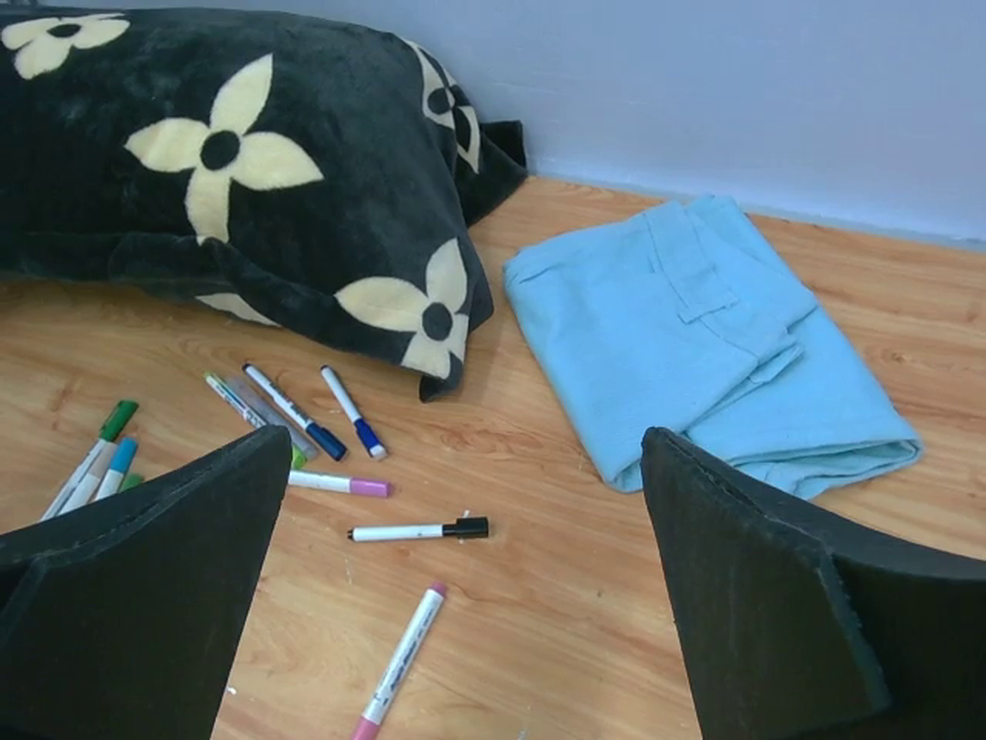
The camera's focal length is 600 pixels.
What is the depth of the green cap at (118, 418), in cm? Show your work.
Actual span ≈ 4.0 cm
Endpoints: (104, 440), (130, 400)
Apparent span = √((130 - 104)² + (440 - 400)²) = 48 px
Distance from the camera = focal length × actual span / apparent span = 600 × 4.0 / 48 = 50.0 cm
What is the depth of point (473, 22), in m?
0.584
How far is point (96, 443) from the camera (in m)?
0.510
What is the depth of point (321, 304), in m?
0.460
